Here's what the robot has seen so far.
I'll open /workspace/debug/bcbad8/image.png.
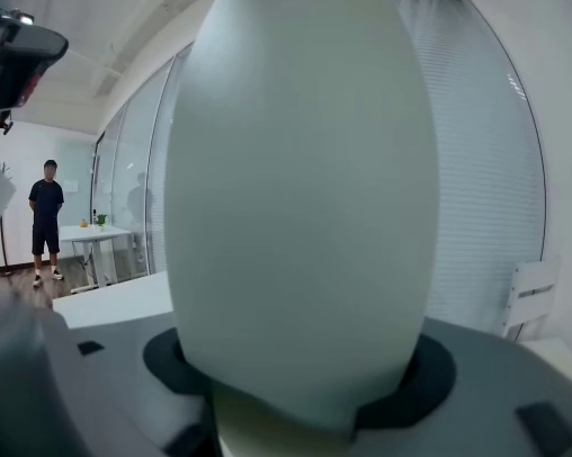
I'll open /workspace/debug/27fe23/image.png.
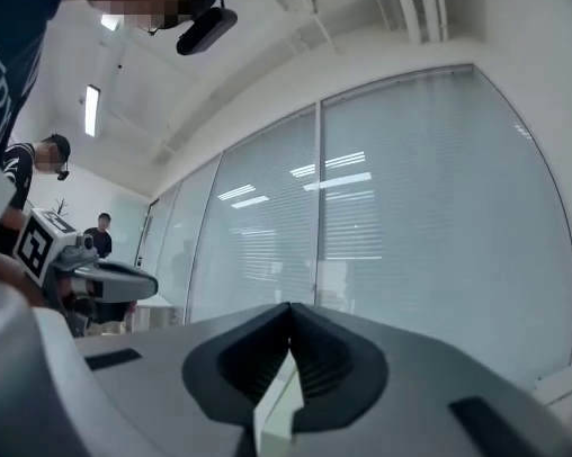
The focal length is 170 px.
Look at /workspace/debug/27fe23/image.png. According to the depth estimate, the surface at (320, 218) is 77.9cm from the camera.
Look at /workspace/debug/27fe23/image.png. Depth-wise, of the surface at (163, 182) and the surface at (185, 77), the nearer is the surface at (185, 77).
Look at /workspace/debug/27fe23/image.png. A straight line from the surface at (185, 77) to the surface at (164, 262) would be 249.3cm long.
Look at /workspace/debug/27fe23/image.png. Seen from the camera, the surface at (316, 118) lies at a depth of 95.5cm.
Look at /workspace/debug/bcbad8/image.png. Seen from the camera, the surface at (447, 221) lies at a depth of 41.2cm.
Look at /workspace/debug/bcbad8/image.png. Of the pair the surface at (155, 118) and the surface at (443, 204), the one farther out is the surface at (155, 118).
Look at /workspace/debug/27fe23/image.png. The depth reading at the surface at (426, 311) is 44.1cm.
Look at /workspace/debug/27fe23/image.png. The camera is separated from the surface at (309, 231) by 79.1cm.
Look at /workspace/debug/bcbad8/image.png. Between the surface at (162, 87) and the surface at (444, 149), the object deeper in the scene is the surface at (162, 87).
